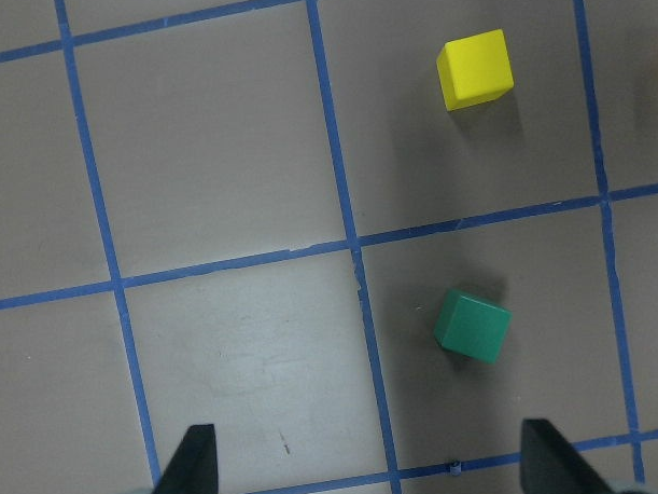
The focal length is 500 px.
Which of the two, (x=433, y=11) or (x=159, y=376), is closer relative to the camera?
(x=433, y=11)

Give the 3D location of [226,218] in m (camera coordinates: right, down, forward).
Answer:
(-0.099, -0.028, 0.484)

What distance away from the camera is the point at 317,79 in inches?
18.60

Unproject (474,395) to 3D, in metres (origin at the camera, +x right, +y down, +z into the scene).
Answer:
(0.142, 0.145, 0.488)

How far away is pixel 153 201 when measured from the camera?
1.590ft

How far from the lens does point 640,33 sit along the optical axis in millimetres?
461

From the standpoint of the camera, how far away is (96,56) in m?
0.48

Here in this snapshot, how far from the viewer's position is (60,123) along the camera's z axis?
482mm

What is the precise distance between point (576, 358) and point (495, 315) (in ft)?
0.39

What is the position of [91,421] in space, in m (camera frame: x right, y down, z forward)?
(-0.241, 0.176, 0.501)

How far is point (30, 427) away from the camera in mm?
503

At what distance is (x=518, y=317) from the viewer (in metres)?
0.48

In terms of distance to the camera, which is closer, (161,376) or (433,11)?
(433,11)

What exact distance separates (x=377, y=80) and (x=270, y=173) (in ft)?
0.43

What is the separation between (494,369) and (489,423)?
0.178 ft

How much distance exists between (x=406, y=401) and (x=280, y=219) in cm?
21.7

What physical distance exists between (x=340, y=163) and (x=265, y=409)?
0.830 ft

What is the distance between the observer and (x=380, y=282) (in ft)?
1.58

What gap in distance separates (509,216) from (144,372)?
38.8 cm

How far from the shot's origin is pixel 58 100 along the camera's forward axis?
1.577 feet
